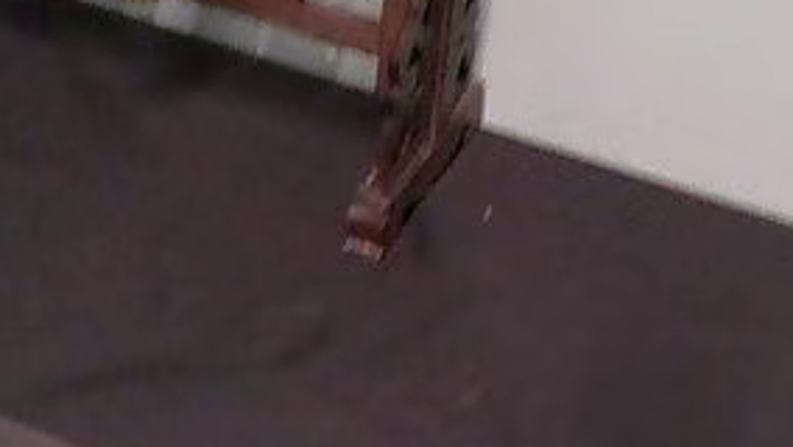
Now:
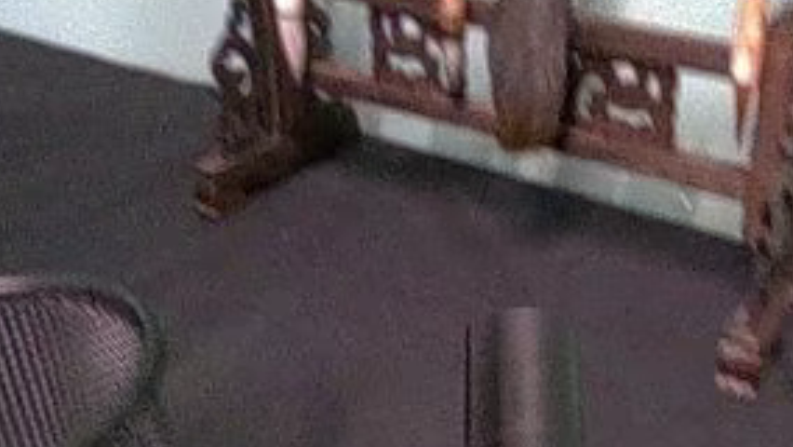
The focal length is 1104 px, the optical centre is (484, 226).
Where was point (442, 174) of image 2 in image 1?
[66, 19]
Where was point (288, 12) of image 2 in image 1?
out of view
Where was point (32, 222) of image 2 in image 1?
out of view
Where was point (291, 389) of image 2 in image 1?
out of view
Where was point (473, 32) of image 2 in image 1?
out of view
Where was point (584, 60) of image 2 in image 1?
out of view
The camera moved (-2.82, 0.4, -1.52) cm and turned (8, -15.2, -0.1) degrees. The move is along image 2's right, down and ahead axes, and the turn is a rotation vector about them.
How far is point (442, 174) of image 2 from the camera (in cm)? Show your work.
In image 1: (66, 19)
Lens distortion: small
With the camera's turn undone = (66, 19) rotated by (-8, 15.2, 0.1) degrees = (381, 183)
Disparity in x = 381 - 442 = -61 px
Pixels from centre = 381 - 484 = -103 px
Depth = (focal length * move right - pixels from centre * move ahead) / disparity = (1104 * (-2.82) - (-103) * (-1.52)) / (-61) = (-3113.28 - 156.56) / (-61) = -3269.84 / (-61) = 53.6 cm
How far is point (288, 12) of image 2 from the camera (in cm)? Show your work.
In image 1: out of view, so can't triangulate
Depth: about 46.9 cm
